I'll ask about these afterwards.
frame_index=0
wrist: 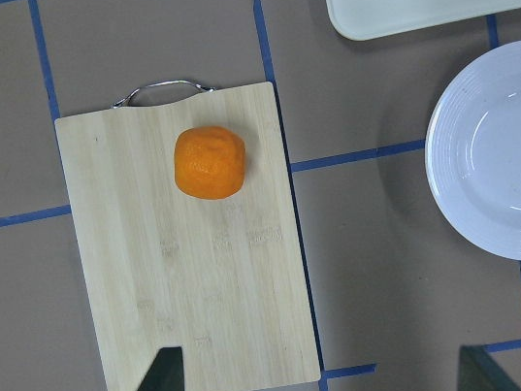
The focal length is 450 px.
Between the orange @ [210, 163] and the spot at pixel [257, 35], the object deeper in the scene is the spot at pixel [257, 35].
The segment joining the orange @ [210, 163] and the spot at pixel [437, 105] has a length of 24 cm.
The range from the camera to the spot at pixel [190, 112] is 49 cm.
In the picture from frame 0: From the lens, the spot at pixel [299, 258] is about 49 cm away.
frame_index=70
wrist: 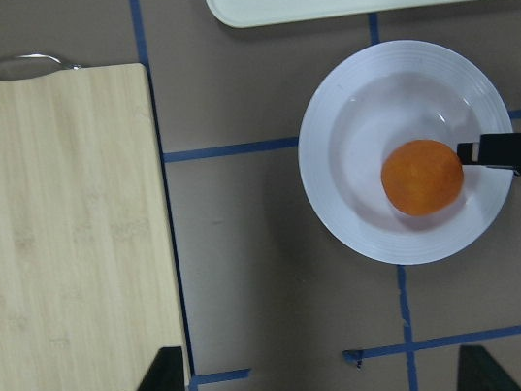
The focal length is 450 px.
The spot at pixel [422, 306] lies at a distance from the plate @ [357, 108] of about 23 cm.
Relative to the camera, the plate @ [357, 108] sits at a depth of 46 cm.
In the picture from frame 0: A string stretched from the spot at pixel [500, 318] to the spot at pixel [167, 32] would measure 48 cm.
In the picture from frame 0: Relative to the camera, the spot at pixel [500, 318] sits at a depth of 49 cm.
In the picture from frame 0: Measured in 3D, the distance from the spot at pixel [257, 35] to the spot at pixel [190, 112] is 11 cm.
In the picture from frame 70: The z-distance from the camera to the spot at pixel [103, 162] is 46 cm.
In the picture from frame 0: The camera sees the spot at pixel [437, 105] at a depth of 45 cm.
